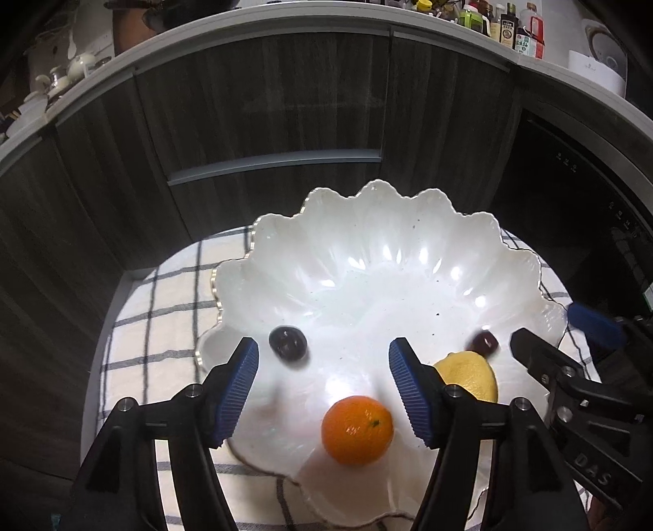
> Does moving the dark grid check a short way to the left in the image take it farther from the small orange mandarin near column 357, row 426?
Yes
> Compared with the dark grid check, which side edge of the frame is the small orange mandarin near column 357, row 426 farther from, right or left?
Left
